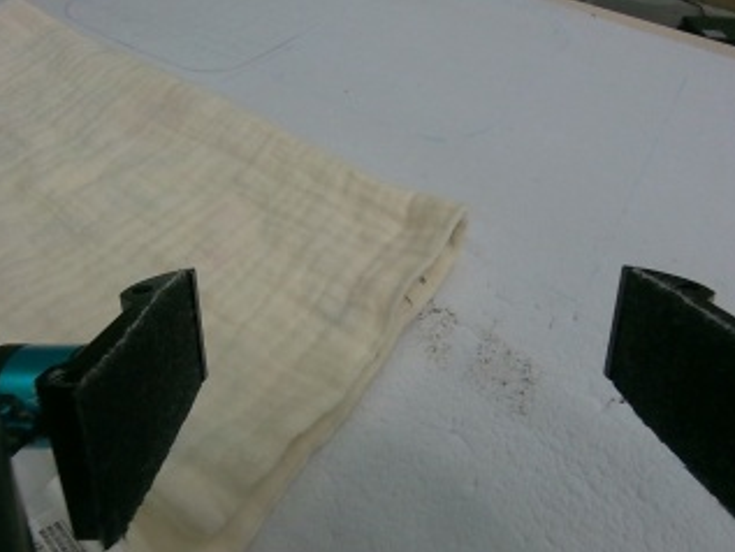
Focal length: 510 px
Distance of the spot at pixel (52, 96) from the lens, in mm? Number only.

246

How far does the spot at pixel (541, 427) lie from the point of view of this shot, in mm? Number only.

152

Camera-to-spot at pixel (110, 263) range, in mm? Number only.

180

